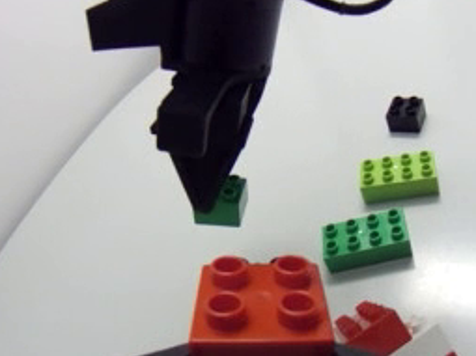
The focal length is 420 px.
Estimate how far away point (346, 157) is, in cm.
38.7
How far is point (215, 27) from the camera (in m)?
0.185
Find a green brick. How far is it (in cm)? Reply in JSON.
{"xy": [366, 241], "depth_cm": 29.4}
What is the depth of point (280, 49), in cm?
60.6
